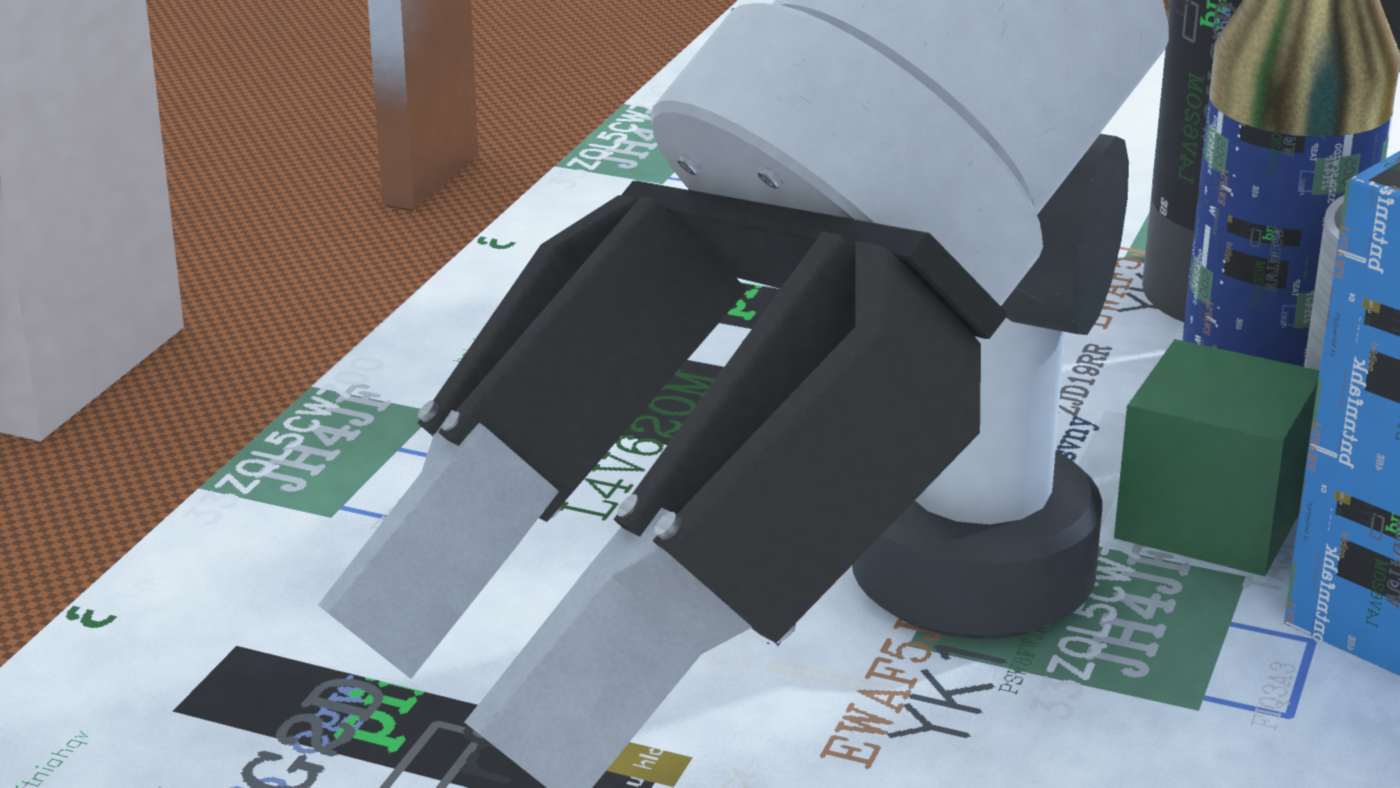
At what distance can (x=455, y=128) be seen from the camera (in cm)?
329.6

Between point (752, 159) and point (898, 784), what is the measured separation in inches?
12.67

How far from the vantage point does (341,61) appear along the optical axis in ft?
12.139

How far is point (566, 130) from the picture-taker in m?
3.467

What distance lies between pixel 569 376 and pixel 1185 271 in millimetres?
523

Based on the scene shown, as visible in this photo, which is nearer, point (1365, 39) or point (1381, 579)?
point (1381, 579)

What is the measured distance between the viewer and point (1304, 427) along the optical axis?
2.654ft

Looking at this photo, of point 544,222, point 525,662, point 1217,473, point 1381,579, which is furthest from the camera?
point 544,222

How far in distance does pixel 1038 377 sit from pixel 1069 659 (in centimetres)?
9.1

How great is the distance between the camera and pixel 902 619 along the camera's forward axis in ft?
2.555

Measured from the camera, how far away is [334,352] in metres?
2.881

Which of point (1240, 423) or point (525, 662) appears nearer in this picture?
point (525, 662)

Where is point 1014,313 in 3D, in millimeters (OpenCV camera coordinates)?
(94, -24, 727)

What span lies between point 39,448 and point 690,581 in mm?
2404

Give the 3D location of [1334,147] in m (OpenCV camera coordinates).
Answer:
(0.219, -0.085, 0.839)

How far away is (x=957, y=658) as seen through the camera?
0.764 m

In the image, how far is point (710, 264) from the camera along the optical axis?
48.6cm
